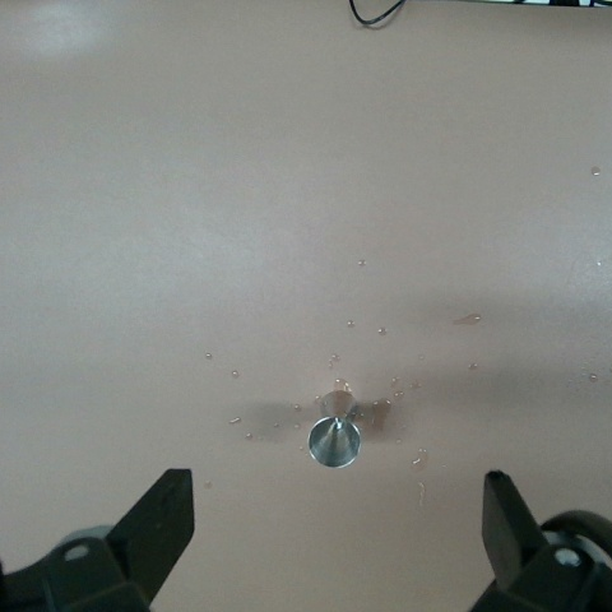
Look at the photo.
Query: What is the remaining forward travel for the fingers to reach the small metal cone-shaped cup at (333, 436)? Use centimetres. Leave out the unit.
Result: 29.1
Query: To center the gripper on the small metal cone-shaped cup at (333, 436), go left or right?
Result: left
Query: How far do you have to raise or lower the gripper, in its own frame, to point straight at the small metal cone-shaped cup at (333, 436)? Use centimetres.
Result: 8.1 down
